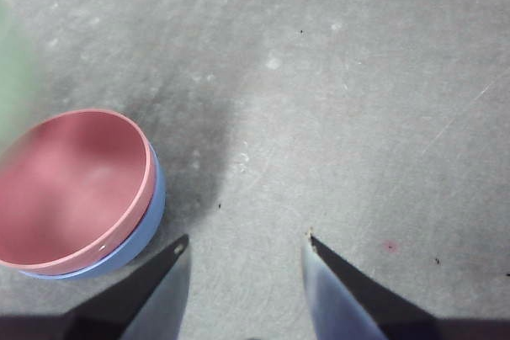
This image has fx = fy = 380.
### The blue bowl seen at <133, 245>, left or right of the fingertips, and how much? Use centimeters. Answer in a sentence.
The lateral shift required before the jaws line up with the blue bowl seen at <133, 245> is 8.7 centimeters left.

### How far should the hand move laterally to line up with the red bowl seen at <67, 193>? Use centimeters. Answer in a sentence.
The left/right displacement of the red bowl seen at <67, 193> relative to the tool tip is 17.7 centimeters left.

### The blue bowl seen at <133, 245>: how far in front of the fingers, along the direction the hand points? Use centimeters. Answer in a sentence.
Measured along the approach axis, the fingertips are short of the blue bowl seen at <133, 245> by 13.5 centimeters.

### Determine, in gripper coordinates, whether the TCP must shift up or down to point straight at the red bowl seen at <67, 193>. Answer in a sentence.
In gripper coordinates, pointing straight at the red bowl seen at <67, 193> requires the gripper to move down.

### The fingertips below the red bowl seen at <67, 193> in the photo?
Yes.

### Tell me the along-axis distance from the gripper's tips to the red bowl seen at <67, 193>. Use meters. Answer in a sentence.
Counting only the direction the gripper points, the red bowl seen at <67, 193> is ahead of the jaw tips by 0.227 meters.

